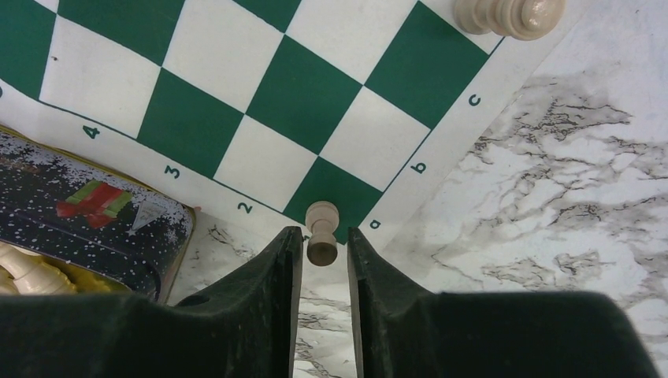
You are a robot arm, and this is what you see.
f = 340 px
How far left or right should I steer the arm to line up with the small cream pawn seen at column 321, row 213? (Unit: cm)
=> 0.2 cm left to line up with the small cream pawn seen at column 321, row 213.
how much left or right till im lined up with the board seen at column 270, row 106
(Unit: cm)
=> 2.3 cm left.
